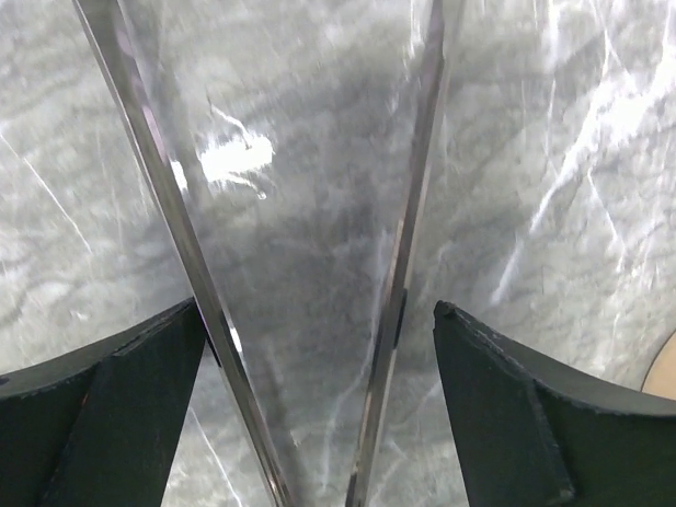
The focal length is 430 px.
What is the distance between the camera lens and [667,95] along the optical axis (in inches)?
5.77

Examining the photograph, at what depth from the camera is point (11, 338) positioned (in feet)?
0.498

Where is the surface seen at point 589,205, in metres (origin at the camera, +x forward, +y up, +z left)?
(0.154, 0.017, -0.091)

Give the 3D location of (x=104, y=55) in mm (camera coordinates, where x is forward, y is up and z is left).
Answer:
(133, 62, 73)

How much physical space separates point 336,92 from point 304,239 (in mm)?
50

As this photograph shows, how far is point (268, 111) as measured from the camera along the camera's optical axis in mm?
140

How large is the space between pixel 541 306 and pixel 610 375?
1.74 inches

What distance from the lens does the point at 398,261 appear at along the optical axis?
0.154 meters

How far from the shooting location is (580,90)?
144mm

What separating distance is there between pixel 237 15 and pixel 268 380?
125 millimetres

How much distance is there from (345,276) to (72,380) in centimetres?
9.4

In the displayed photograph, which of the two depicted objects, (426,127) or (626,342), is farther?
(626,342)

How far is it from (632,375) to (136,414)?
0.594 ft

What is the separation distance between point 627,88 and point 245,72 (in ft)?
0.419

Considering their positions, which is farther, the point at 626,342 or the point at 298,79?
the point at 626,342

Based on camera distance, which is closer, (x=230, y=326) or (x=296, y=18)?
(x=296, y=18)

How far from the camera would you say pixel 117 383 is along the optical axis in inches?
3.53

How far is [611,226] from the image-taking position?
15.6cm

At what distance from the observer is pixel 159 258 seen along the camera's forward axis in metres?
0.149

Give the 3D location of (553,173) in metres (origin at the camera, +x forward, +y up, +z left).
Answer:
(0.150, 0.028, -0.076)

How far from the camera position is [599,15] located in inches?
5.49
